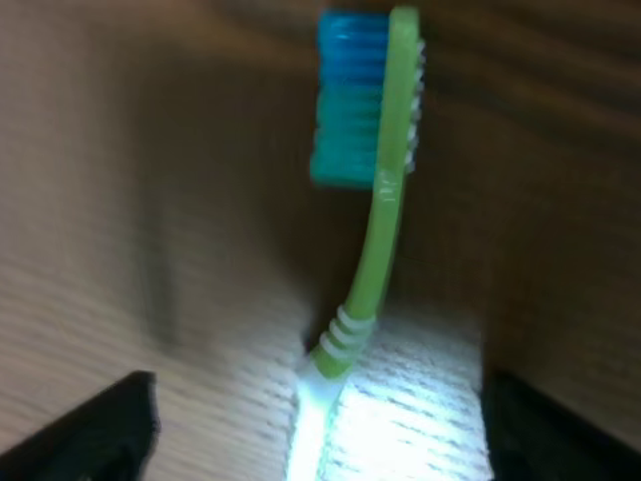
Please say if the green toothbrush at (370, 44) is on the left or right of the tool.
Right
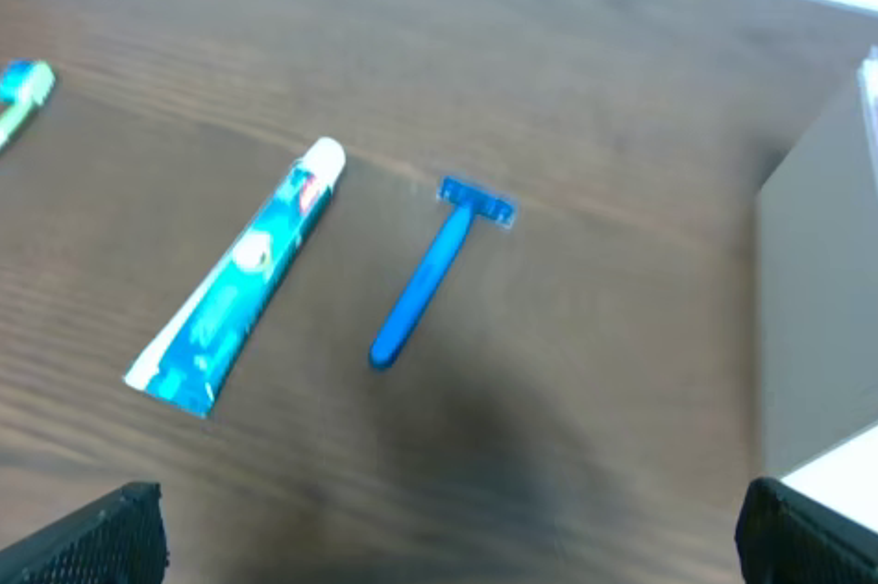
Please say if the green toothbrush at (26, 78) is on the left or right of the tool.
Left
